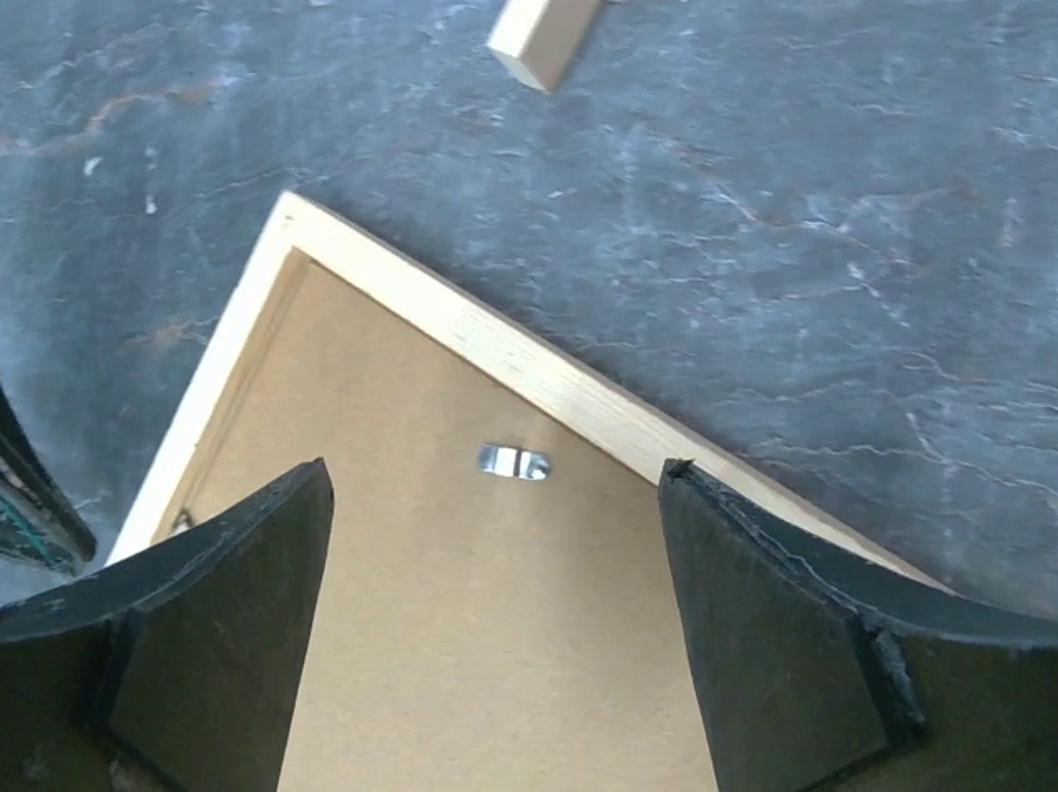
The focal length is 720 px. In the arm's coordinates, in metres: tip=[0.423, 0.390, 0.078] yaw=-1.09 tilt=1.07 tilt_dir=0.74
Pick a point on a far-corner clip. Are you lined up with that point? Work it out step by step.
Far-corner clip: at (512, 462)
Where the gripper would land if it went straight down: (583, 479)
Offset right in the image ≈ -0.022 m
Offset up in the image ≈ 0.005 m
Image right, in the arm's axes = (cos(yaw), sin(yaw)) = (cos(-1.09), sin(-1.09)) = (0.462, -0.887)
Image up, in the arm's axes = (-sin(yaw), cos(yaw)) = (0.887, 0.462)
Move = offset right × image right + offset up × image up = -0.022 × (0.462, -0.887) + 0.005 × (0.887, 0.462) = (-0.006, 0.022) m
New position = tip + move = (0.423, 0.390) + (-0.006, 0.022) = (0.417, 0.412) m
Length of the move = √((-0.006)² + 0.022²) = 0.023 m
Lined up (within 0.02 m)? 0.023 ≥ 0.02, so no
